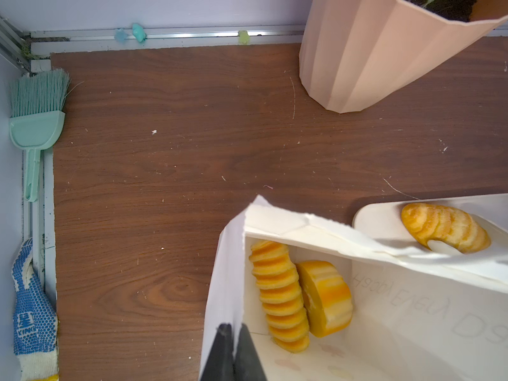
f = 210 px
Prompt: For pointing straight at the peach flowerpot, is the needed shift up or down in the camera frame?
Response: Shift up, then it points at the peach flowerpot.

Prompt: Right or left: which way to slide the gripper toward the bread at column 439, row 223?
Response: Easy: right.

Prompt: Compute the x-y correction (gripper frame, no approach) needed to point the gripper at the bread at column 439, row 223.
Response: Move 29.9 cm right and 7.3 cm down.

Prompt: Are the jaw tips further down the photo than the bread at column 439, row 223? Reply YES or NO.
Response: YES.

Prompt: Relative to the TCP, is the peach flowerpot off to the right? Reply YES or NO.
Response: YES

